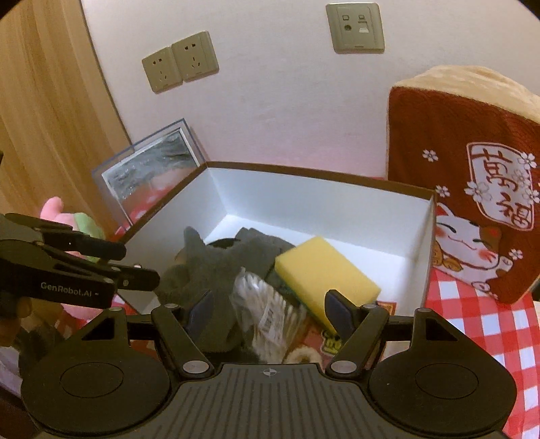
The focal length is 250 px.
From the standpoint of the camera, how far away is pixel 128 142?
55.8cm

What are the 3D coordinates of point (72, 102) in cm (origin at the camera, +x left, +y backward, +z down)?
(43.7, -37.2, -29.0)

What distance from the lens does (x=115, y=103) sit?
0.492 m

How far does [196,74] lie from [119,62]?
0.726ft

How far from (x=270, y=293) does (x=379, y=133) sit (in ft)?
1.160

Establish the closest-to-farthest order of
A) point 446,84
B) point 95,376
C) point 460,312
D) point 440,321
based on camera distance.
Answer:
point 95,376 → point 440,321 → point 446,84 → point 460,312

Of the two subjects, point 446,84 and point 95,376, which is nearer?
point 95,376

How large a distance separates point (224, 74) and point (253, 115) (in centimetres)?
10.3

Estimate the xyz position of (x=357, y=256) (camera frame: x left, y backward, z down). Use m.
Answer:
(-0.123, -0.338, 0.032)

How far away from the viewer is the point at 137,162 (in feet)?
1.449

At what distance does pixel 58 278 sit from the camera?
0.104m

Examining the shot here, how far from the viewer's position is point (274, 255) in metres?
0.343

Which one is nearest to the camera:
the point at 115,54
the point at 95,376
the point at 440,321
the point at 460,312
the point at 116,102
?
the point at 95,376

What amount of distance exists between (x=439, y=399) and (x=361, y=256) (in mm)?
312

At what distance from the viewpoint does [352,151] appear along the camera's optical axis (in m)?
0.452

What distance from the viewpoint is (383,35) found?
0.280 meters

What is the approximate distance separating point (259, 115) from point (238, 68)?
10.6 centimetres

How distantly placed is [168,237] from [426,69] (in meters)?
0.510

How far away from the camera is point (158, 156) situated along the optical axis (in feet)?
1.511

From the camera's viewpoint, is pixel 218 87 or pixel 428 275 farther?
pixel 218 87

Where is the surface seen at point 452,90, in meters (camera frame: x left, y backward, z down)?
(-0.166, -0.156, -0.130)

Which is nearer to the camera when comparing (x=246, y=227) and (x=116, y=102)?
(x=246, y=227)

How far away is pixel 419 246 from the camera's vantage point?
28.2 cm
